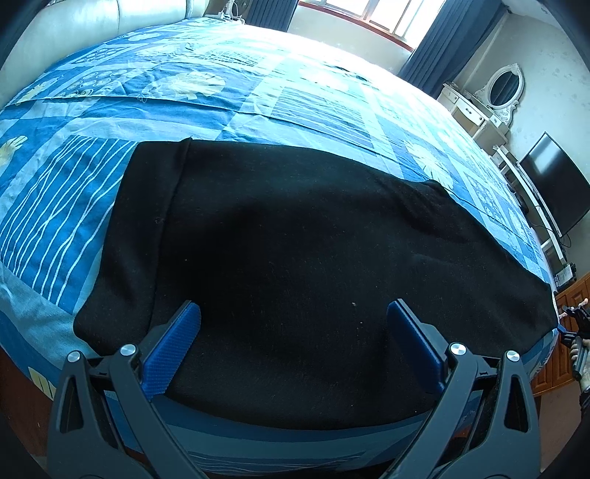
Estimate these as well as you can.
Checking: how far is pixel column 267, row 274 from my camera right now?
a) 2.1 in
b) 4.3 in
b
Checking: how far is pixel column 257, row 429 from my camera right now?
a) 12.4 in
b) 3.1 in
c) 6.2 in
b
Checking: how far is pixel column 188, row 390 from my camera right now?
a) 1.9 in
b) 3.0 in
b
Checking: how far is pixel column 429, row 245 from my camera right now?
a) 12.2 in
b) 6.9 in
b
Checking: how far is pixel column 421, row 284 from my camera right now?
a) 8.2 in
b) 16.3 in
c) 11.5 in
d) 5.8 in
d
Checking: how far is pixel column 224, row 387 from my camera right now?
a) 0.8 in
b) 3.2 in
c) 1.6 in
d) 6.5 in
b
